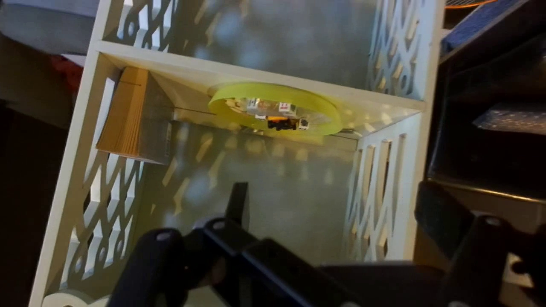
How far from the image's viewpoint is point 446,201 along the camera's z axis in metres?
0.136

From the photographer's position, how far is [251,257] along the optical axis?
0.090 metres

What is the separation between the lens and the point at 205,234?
0.365ft

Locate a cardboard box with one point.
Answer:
(136, 115)

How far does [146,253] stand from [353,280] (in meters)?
0.064

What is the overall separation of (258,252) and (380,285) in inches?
1.39

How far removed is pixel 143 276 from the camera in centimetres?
8.9

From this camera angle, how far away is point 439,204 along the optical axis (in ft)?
0.455

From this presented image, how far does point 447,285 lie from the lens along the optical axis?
0.250 feet

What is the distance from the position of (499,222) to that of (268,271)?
90mm

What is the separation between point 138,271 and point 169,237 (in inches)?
0.68

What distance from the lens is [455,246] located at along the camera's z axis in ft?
0.416

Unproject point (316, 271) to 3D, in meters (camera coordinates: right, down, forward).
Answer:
(0.011, 0.031, 0.083)

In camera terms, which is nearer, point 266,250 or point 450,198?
point 266,250

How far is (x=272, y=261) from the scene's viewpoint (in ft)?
0.291

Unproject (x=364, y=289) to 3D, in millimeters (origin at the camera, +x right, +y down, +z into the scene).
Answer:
(24, 36, 84)

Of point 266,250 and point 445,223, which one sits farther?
point 445,223
